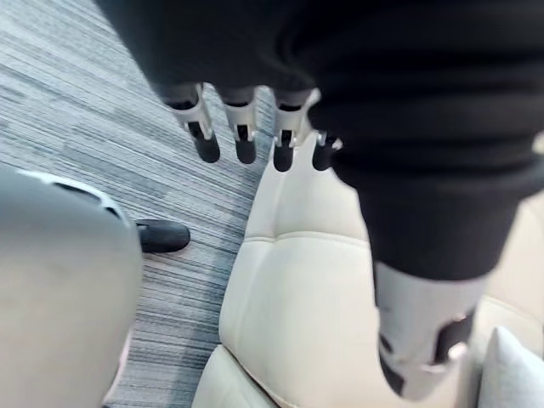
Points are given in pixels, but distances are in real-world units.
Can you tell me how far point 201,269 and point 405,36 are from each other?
1.986 ft

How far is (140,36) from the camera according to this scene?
6.5cm

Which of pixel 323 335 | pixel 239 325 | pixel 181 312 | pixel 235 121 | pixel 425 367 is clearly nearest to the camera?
pixel 425 367

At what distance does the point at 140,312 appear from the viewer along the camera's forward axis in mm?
530

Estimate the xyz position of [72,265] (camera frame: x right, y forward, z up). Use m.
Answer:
(-0.125, 0.157, -0.032)

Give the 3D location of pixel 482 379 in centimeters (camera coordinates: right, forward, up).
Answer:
(28.8, 35.9, -23.5)

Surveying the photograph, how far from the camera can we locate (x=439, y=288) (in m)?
0.066

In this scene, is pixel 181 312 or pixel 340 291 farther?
pixel 181 312

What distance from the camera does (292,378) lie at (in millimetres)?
279

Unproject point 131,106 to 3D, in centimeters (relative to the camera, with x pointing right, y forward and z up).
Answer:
(-32.2, 56.3, 23.2)

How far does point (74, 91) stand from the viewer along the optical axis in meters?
0.520

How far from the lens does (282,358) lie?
0.289m

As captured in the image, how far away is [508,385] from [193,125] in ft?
1.576

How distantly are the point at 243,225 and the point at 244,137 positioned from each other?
0.499m

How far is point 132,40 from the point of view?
68mm

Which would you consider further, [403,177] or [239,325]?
[239,325]

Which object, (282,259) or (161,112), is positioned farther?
(161,112)

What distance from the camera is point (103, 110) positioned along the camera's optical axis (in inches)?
21.21

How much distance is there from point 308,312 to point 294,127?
219 millimetres

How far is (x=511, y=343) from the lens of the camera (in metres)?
0.352

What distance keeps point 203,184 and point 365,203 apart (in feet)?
1.939

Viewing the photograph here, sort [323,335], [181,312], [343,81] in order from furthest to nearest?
[181,312], [323,335], [343,81]

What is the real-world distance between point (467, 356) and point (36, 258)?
0.505 m
